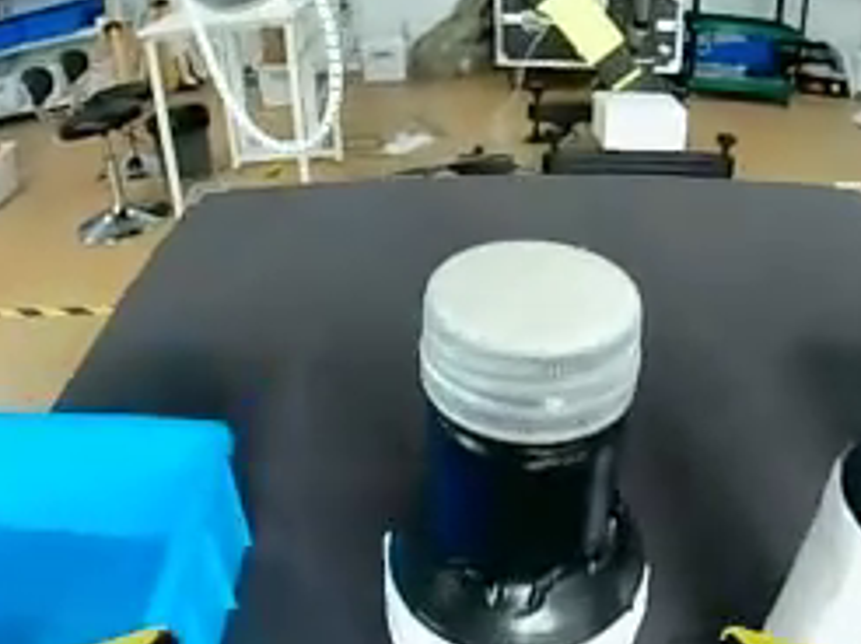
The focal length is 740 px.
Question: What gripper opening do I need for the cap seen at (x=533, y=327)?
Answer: 1.5 inches

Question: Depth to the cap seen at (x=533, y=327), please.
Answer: 4.7 inches

